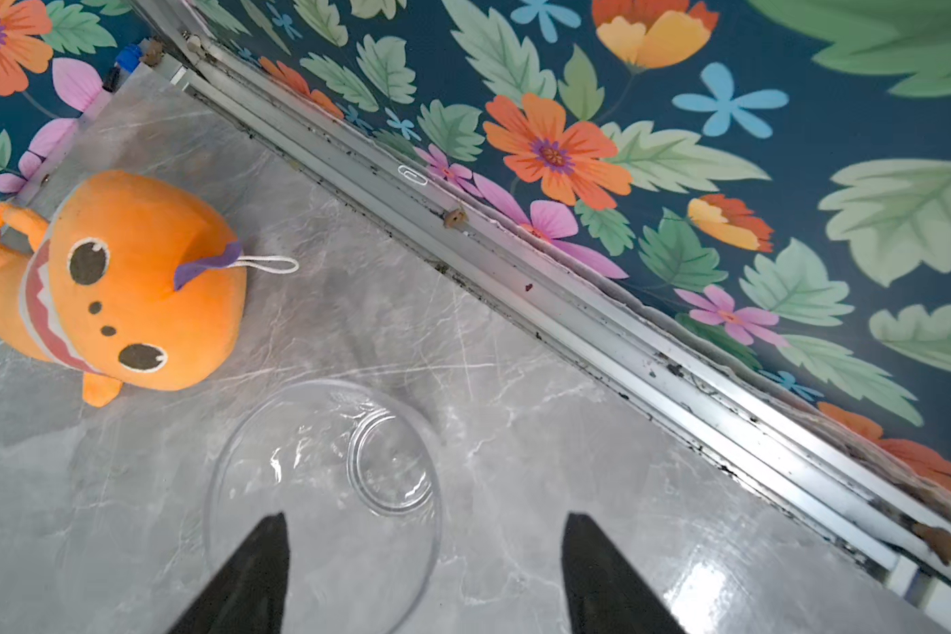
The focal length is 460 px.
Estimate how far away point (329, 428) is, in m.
0.301
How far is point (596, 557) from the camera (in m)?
0.077
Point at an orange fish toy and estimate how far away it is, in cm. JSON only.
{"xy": [126, 292], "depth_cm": 23.6}
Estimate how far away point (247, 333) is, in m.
0.324
